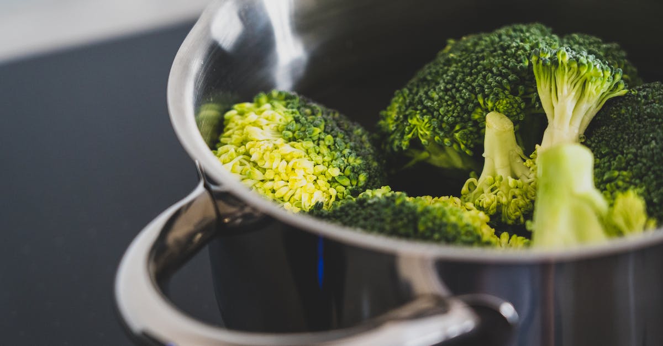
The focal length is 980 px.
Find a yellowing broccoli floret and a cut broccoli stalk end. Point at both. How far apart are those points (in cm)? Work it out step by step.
Yellowing broccoli floret: pixel (298, 152), depth ~ 28.9 cm
Cut broccoli stalk end: pixel (501, 174), depth ~ 28.5 cm
Difference across the image ~ 6.0 cm
Depth difference = 28.9 - 28.5 = 0.4 cm
Distance = sqrt(difference across the image**2 + depth difference**2) = sqrt(6.0**2 + 0.4**2) = 6.0 cm
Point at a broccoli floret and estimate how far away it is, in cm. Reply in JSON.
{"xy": [419, 218], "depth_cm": 24.9}
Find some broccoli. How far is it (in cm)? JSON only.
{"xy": [477, 92], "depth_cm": 29.2}
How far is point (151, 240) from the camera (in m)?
0.233
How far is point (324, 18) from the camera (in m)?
0.335
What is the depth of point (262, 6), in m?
0.317
